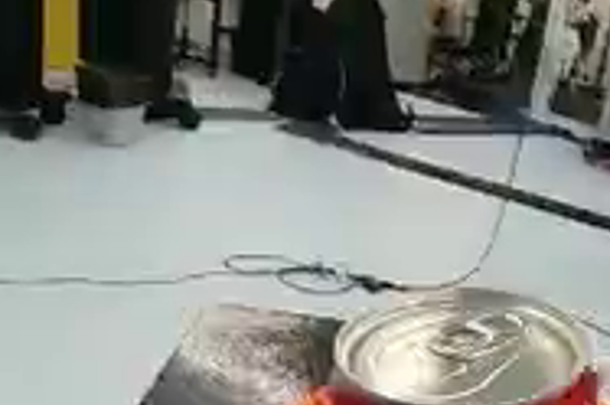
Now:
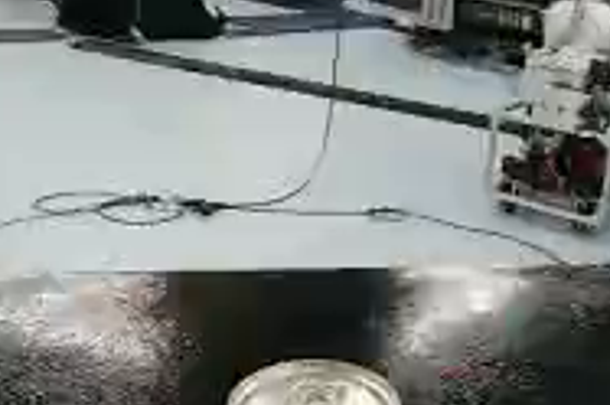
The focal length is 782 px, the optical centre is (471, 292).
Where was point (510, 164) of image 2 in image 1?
out of view
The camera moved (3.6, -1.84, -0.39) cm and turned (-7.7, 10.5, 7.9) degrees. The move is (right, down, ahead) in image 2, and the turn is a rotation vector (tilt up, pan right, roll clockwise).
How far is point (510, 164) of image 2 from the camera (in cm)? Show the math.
In image 1: out of view, so can't triangulate
Depth by eye ≈ 322.3 cm
